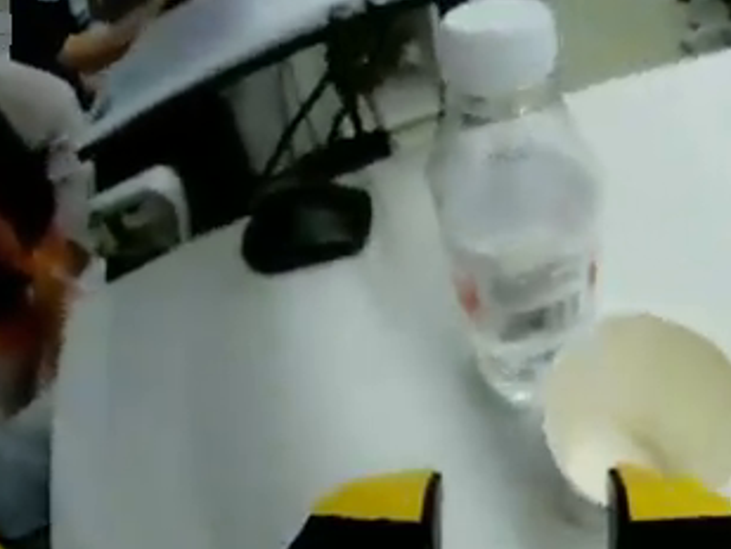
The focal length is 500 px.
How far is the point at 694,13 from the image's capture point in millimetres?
1855

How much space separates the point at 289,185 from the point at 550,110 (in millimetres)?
255

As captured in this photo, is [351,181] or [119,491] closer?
[119,491]

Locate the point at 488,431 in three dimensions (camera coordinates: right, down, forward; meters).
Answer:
(0.055, 0.075, 0.224)

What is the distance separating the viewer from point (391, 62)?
2082 millimetres

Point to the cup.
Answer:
[649,394]

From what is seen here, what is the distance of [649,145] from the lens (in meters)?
0.33

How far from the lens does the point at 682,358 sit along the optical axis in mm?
139

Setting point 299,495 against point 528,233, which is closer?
point 528,233

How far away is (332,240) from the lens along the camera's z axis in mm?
329

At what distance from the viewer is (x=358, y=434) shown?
246 mm

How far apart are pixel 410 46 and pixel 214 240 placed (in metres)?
1.86

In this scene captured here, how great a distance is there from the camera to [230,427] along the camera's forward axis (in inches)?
10.72

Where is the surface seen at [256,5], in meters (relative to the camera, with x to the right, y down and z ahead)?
(-0.100, -0.209, 0.357)

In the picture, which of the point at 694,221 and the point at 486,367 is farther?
the point at 694,221

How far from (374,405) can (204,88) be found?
0.21m

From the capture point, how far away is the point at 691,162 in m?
0.30

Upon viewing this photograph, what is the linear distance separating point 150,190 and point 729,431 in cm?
90.1
